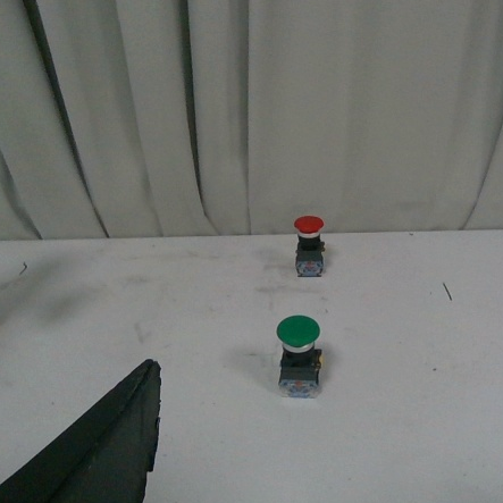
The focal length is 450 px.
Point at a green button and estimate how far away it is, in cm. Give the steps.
Pixel: (296, 330)
Opposite edges: (277, 331), (319, 331)
Size in the image = 319 − 277 = 42 px
Physical size ≈ 3.7 cm
Depth = focal length × physical size ÷ size in the image = 450 × 3.7 ÷ 42 = 39.6 cm
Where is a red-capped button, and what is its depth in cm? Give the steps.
Pixel: (307, 225)
Opposite edges: (294, 224), (323, 224)
Size in the image = 323 − 294 = 29 px
Physical size ≈ 3.6 cm
Depth = focal length × physical size ÷ size in the image = 450 × 3.6 ÷ 29 = 55.9 cm
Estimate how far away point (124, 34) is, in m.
0.525
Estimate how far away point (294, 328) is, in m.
0.397
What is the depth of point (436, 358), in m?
0.465
